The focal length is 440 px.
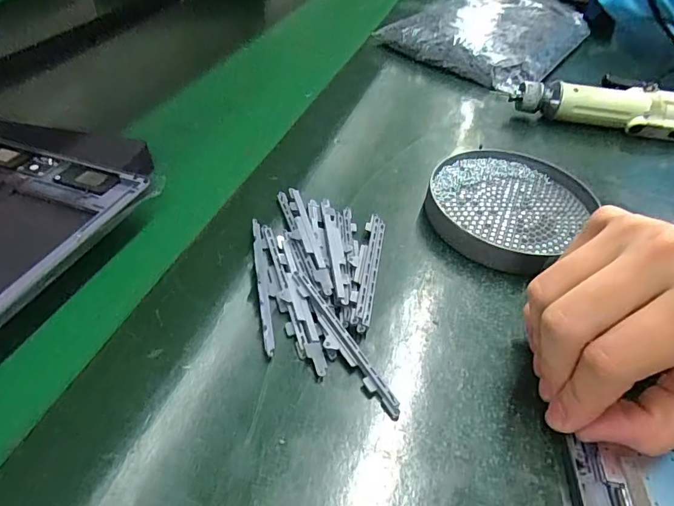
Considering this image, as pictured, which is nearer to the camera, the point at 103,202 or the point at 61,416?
the point at 61,416

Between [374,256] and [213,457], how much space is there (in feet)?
0.463

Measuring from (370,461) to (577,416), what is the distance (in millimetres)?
90

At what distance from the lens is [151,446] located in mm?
186

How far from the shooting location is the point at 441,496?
184 mm

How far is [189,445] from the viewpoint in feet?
0.622

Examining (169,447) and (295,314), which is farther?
(295,314)

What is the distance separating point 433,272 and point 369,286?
45 mm

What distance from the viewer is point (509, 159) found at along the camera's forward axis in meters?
0.344

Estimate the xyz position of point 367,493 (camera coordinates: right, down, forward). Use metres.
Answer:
(0.012, 0.099, 0.182)

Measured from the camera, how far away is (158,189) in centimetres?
28.2

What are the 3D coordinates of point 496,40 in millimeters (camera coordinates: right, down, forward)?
(173, -230, 481)

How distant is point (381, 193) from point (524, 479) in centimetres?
20.3

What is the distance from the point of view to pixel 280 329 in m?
0.238

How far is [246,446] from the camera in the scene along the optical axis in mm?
193

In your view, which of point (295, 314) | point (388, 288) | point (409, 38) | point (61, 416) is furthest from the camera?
point (409, 38)

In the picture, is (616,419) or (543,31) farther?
(543,31)

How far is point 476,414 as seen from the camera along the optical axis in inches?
8.30

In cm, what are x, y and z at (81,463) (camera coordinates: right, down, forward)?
(-10.2, 8.4, 17.8)

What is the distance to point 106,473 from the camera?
0.580ft

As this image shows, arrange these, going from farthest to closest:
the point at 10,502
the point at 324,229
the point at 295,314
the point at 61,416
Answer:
the point at 324,229, the point at 295,314, the point at 61,416, the point at 10,502

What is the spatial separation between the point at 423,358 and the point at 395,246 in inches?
3.28

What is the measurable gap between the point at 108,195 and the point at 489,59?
0.396 meters
